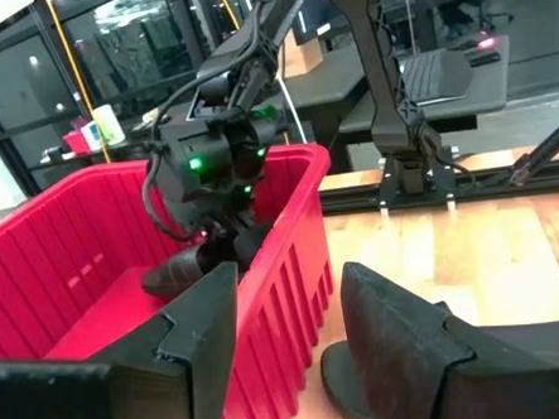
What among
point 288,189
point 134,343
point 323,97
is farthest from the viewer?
point 323,97

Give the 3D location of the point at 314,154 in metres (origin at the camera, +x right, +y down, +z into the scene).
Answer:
(0.046, -0.073, 0.545)

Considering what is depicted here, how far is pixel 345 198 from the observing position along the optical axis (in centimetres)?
85.2

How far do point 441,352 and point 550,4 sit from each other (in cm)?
427.1

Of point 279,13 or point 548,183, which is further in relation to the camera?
point 548,183

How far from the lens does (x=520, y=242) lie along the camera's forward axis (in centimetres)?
60.8

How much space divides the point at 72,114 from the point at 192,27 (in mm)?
3899

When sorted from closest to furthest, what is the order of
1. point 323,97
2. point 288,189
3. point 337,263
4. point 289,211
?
point 289,211, point 288,189, point 337,263, point 323,97

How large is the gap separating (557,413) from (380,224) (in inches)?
28.57

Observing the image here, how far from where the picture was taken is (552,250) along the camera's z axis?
0.576 m

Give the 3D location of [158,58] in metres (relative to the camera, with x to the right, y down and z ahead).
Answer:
(-1.256, -1.559, 4.146)

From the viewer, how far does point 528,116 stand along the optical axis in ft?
10.647

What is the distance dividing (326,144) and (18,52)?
4526 millimetres

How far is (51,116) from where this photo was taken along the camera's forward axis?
448.4 centimetres

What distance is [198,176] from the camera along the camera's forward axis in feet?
1.311

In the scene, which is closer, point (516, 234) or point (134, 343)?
point (134, 343)

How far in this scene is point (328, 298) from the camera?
605 mm

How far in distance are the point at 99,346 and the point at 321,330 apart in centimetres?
32.9

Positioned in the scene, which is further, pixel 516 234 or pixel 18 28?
pixel 18 28

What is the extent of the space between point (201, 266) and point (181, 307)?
45.9cm

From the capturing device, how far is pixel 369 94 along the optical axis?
4.128 feet

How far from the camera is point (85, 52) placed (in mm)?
4249

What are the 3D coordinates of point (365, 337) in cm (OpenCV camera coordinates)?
(1.8, 2.8, 8.9)
